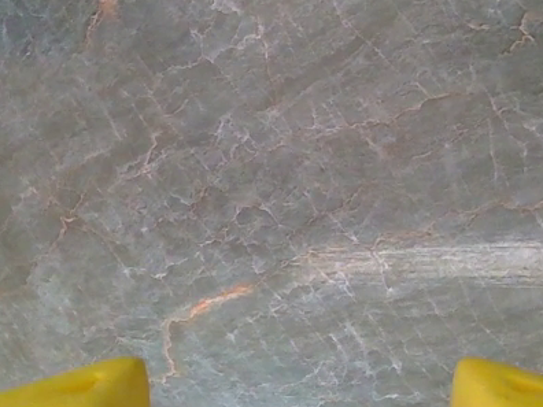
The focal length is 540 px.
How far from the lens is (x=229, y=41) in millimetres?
243

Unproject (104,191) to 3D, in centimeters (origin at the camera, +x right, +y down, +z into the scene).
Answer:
(-9.8, -0.8, 32.2)

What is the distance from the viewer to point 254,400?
0.341 meters

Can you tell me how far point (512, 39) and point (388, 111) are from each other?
5.6 centimetres

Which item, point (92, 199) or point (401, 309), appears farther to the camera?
point (92, 199)

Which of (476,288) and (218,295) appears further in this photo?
(218,295)

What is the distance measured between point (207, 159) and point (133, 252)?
0.092 meters

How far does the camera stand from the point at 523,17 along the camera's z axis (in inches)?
7.30

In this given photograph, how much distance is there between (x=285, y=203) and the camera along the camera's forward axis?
0.267 metres

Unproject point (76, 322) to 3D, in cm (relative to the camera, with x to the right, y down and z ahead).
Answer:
(-13.9, 8.5, 39.3)

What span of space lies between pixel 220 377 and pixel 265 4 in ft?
0.756

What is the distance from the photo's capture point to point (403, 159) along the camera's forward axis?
0.751 feet

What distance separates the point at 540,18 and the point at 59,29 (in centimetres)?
23.4

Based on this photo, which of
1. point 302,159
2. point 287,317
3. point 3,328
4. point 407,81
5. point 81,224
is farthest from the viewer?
point 3,328

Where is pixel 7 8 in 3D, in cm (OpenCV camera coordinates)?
(-14.5, -10.7, 29.7)

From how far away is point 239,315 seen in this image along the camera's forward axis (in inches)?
12.39

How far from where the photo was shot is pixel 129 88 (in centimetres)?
28.1

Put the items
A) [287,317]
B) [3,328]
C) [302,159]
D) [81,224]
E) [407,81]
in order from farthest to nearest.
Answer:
[3,328]
[81,224]
[287,317]
[302,159]
[407,81]

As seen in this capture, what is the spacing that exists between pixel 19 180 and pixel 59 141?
5.4 centimetres

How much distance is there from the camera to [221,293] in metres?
0.314

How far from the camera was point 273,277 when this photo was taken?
11.43 inches

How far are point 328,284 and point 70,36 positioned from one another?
188mm

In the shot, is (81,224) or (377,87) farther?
(81,224)
